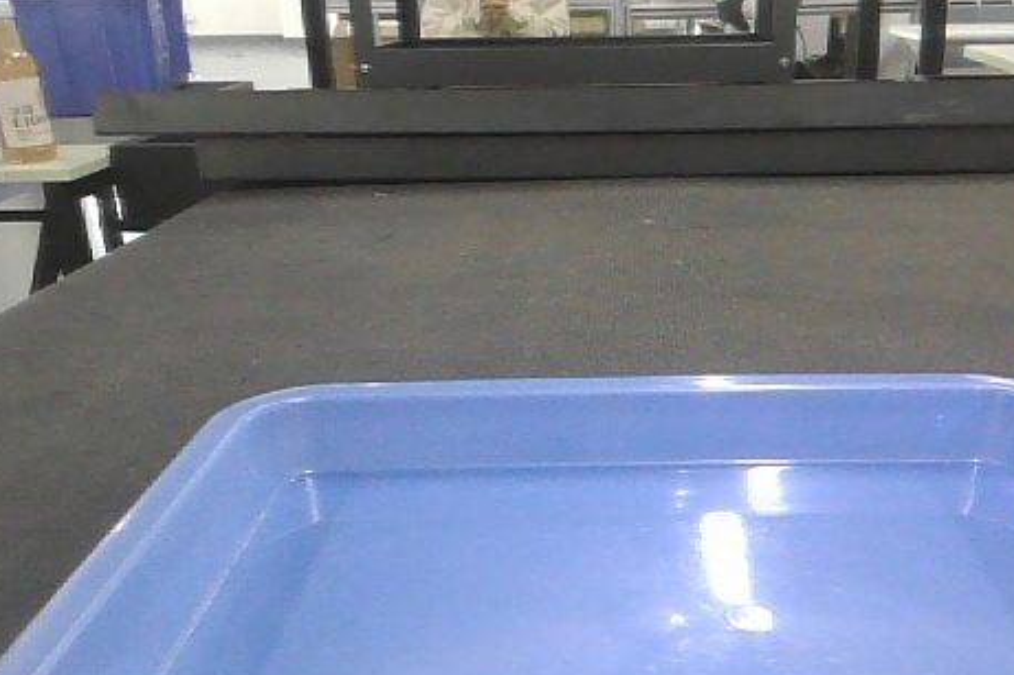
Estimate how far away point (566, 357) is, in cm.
57.0
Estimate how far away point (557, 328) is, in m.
0.61
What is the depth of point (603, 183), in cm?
98.2
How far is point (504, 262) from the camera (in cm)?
74.9
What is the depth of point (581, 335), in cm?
60.0
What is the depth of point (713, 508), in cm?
39.6
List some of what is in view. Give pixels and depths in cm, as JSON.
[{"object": "blue plastic tray", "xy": [920, 640], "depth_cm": 32.0}, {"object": "black metal frame", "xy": [770, 58], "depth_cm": 169.9}, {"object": "orange juice bottle", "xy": [25, 128], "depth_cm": 139.4}]
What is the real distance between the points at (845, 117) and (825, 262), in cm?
30.0
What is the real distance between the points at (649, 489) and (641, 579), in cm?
6.2
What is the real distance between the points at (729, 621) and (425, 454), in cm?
15.8
